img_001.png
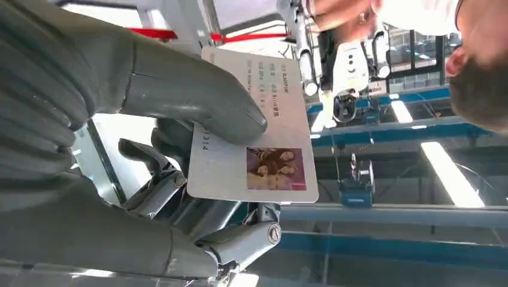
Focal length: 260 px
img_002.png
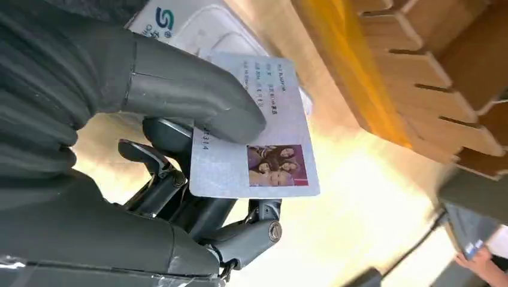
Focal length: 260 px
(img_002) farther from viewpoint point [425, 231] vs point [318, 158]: point [425, 231]
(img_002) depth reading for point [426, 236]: 1.4 ft
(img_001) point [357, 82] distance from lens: 6.3 ft
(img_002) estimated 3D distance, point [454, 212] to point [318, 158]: 1.0 ft
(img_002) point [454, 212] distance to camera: 1.3 ft
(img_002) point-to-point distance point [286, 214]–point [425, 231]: 1.0 ft
